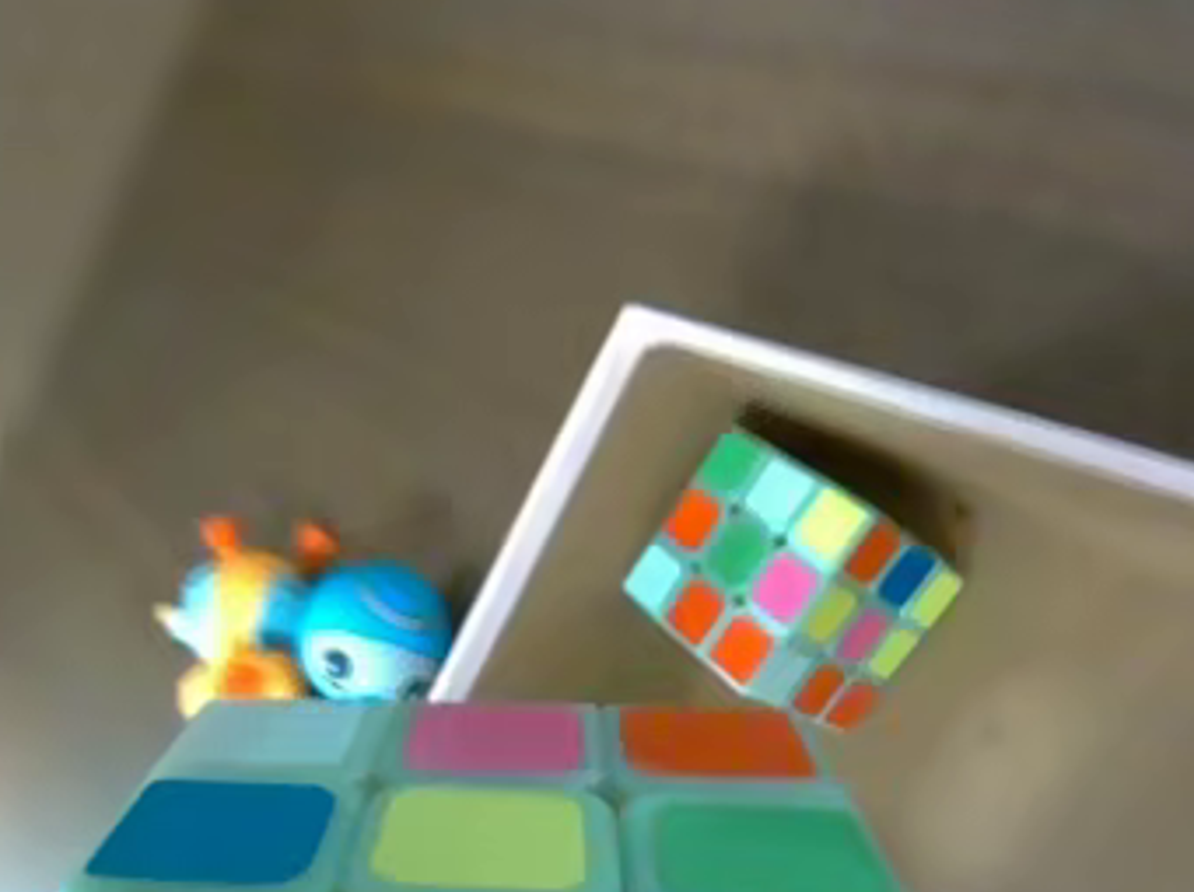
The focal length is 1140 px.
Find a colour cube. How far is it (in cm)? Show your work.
Position in the image: (796, 592)
Endpoints: (673, 511), (901, 663)
Span in the image = sqrt((901 - 673)^2 + (663 - 511)^2) = 274 px
Actual span ≈ 7.5 cm
Depth = focal length * actual span / span in the image = 1140 * 7.5 / 274 = 31.2 cm
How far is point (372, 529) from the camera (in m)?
0.516
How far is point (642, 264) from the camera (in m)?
0.438
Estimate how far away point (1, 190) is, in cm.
81.7
